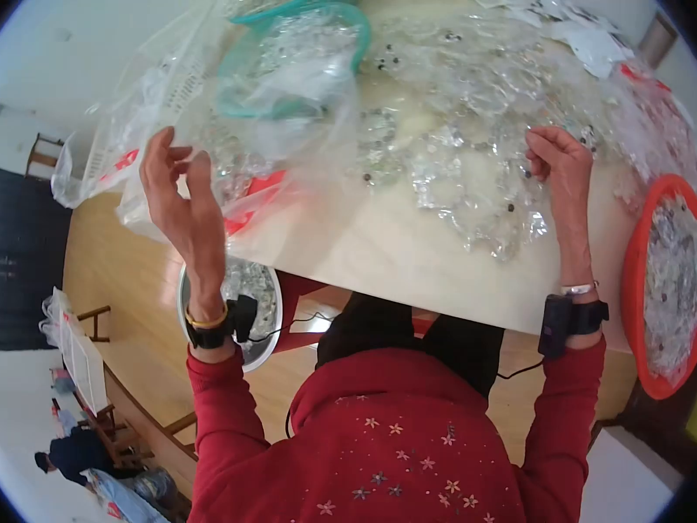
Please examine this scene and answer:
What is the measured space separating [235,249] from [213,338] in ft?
0.47

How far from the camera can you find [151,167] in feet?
0.54

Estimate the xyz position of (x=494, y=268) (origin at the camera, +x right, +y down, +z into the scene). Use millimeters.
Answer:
(174, 8, 285)

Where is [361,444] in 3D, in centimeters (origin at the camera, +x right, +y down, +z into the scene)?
(1.5, 18.8, 22.8)

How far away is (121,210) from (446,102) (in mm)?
432

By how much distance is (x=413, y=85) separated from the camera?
0.996ft

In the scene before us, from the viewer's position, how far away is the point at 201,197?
0.651 feet

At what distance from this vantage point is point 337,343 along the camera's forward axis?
1.772 ft

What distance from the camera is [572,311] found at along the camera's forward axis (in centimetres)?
20.5

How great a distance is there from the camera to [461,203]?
0.29 metres

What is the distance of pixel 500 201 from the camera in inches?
10.87

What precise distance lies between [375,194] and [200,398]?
345mm

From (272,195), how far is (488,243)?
0.26 meters

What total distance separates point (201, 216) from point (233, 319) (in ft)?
0.49

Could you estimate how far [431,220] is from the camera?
1.005 feet

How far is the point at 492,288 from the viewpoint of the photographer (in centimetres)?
28.7

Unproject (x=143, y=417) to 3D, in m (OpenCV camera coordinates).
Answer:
(-1.034, 0.800, 0.875)
